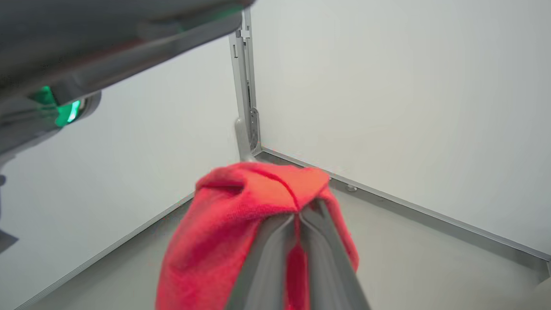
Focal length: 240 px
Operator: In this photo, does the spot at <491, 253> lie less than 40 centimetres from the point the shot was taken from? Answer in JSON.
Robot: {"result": false}
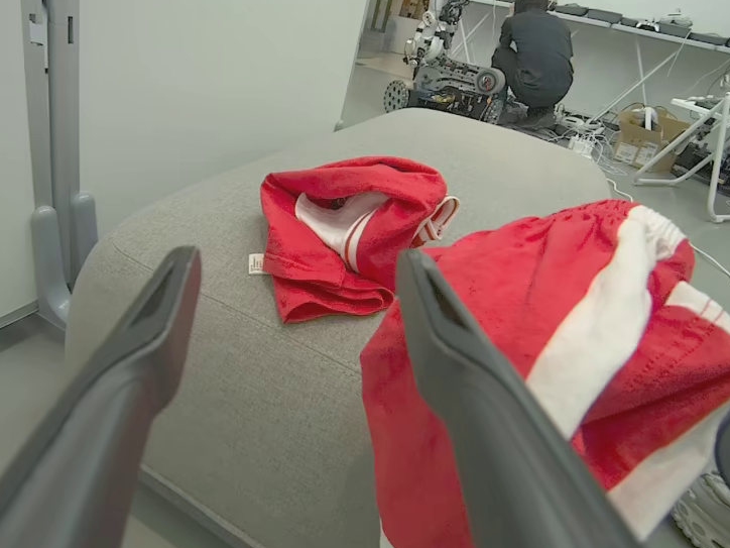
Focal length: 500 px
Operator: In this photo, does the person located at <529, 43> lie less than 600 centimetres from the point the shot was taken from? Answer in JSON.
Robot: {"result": true}
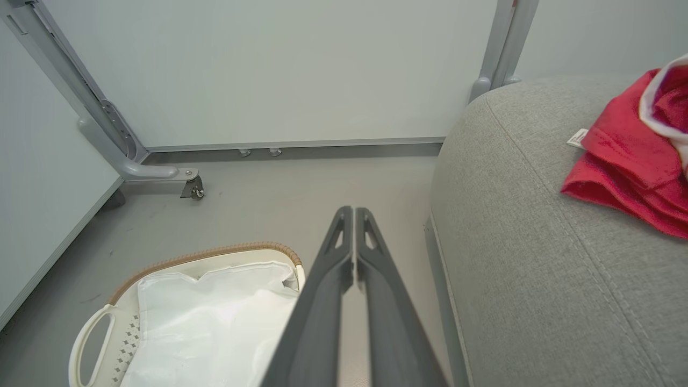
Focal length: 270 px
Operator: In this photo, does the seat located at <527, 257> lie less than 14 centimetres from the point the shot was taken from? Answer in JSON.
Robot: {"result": false}
